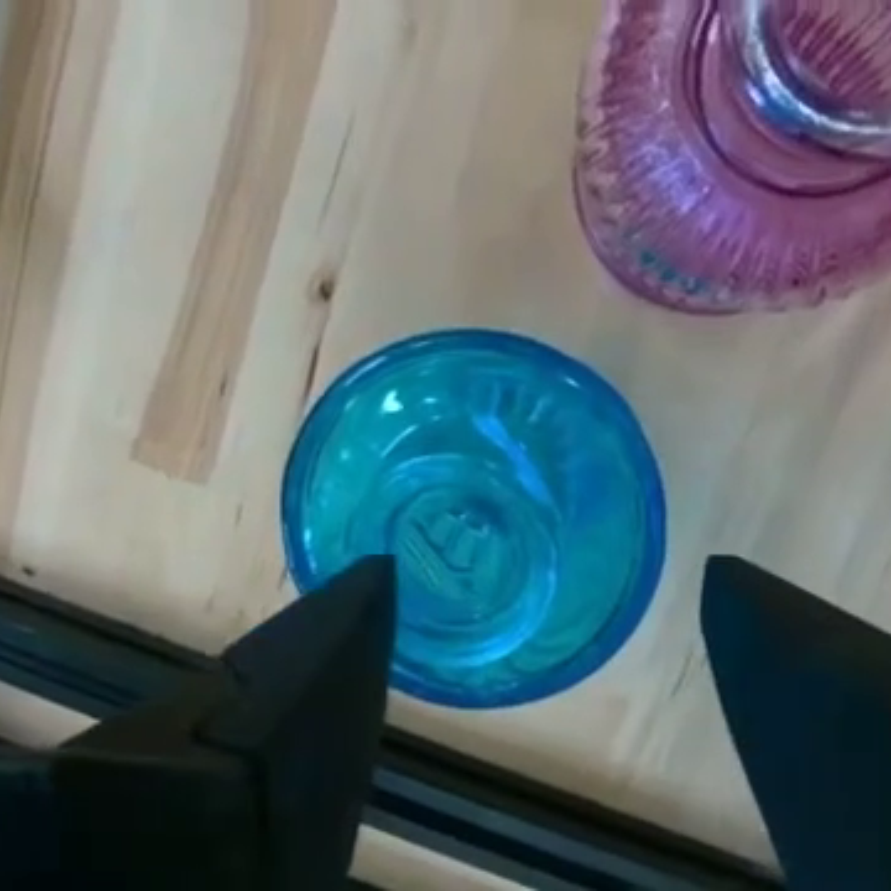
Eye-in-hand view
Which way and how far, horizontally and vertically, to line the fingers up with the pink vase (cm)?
2.0cm to the right / 5.9cm up.
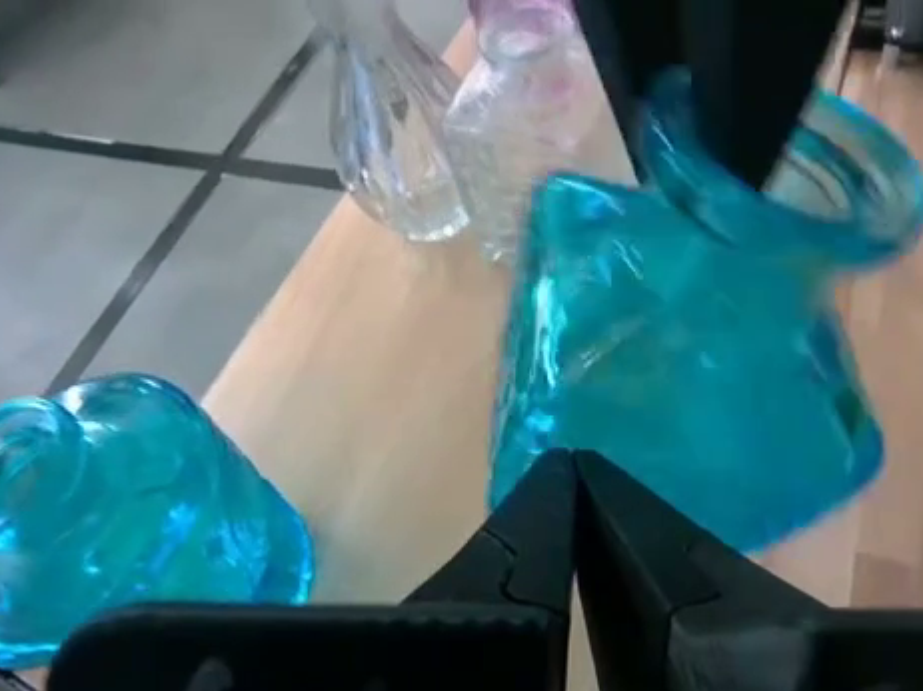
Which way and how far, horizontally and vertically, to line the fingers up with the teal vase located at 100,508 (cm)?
10.1cm to the left / 2.1cm down.
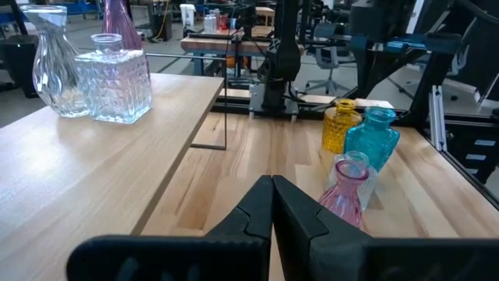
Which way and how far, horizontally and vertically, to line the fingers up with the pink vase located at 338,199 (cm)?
9.4cm to the right / 11.2cm down.
